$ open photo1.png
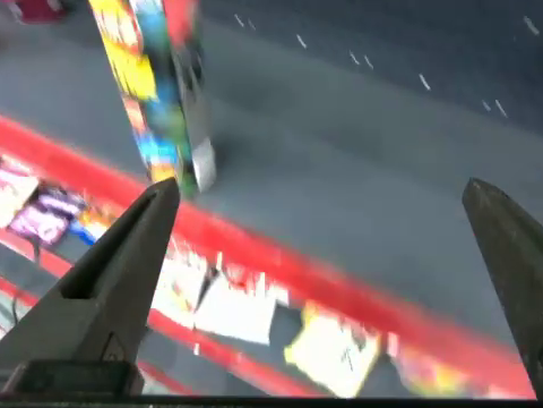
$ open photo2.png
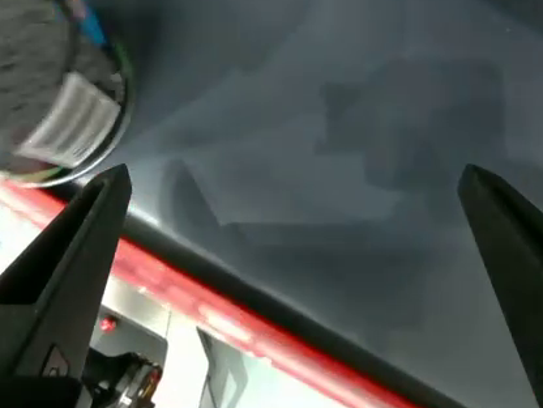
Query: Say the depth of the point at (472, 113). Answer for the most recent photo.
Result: 0.168 m
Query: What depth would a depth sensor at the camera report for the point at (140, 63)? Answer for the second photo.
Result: 0.161 m
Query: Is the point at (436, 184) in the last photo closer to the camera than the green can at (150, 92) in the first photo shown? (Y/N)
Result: Y
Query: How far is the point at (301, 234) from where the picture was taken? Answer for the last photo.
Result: 0.160 m
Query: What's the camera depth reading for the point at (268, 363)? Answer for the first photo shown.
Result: 0.662 m
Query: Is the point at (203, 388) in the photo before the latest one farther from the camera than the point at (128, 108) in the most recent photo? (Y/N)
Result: Y
